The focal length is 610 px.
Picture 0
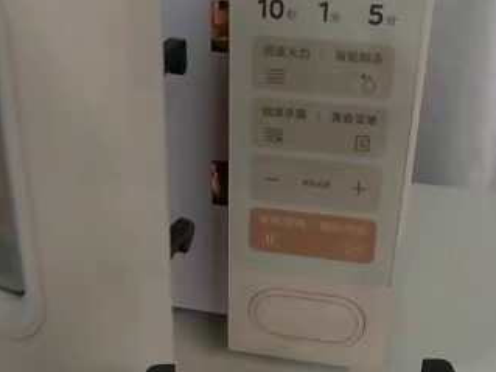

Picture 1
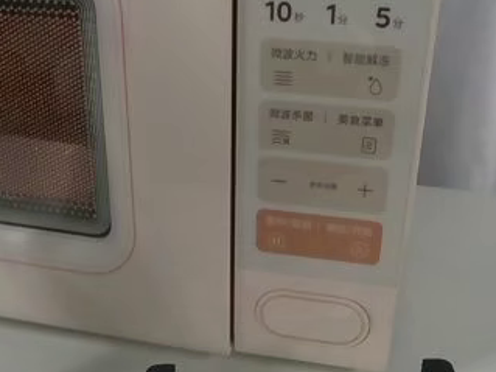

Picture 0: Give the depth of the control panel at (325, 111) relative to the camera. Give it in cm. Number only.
25.9
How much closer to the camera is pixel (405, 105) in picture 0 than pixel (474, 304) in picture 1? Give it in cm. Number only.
13.9
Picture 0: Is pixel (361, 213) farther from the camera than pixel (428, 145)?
No.
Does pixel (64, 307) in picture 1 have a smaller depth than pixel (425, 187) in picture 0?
Yes.
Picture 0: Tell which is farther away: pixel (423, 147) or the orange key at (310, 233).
pixel (423, 147)
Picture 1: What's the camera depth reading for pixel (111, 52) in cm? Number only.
27.5
